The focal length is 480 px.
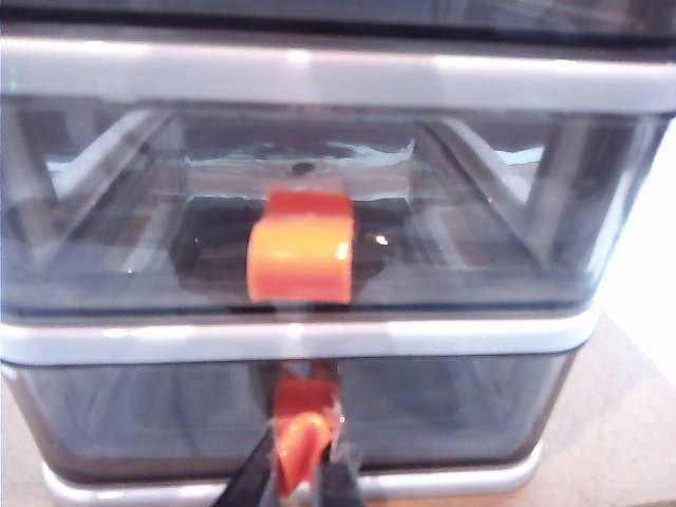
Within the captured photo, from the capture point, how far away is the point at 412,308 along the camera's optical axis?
0.335 ft

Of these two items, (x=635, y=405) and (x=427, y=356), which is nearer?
(x=427, y=356)

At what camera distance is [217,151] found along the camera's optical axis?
0.266ft

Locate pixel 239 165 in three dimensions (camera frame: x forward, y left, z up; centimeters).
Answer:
(8.3, 1.9, 1.5)

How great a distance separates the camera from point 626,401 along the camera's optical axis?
0.162m

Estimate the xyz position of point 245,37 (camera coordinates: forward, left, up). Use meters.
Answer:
(0.069, 0.015, 0.031)

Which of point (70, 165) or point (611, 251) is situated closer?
point (70, 165)

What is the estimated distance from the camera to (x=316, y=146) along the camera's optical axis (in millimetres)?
82

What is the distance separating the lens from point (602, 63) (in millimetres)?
79

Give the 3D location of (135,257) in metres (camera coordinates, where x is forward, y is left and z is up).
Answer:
(0.088, 0.039, 0.000)

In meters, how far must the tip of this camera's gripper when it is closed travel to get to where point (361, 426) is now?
0.027

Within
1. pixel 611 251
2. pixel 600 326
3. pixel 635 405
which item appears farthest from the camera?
pixel 600 326

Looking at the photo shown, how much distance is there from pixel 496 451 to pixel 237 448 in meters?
0.068

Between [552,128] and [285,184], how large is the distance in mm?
49

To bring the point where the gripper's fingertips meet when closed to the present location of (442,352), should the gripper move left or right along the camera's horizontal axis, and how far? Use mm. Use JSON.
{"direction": "right", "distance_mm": 30}

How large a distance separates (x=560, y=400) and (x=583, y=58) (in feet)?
0.394

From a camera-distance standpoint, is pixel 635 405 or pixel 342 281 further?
pixel 635 405

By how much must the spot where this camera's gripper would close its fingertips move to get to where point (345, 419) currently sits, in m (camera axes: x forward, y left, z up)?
(0.021, -0.009, -0.002)

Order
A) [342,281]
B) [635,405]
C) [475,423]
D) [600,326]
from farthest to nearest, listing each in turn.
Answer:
[600,326] → [635,405] → [475,423] → [342,281]

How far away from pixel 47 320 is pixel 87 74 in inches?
1.88

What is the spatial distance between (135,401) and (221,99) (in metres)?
0.070

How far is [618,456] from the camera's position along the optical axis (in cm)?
14.3

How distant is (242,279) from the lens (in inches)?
3.58

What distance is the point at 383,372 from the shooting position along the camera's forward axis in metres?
0.110

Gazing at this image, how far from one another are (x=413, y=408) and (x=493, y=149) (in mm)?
65

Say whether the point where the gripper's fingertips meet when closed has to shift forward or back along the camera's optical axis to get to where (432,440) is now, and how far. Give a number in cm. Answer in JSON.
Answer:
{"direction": "forward", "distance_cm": 2.9}

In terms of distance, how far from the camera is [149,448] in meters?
0.114
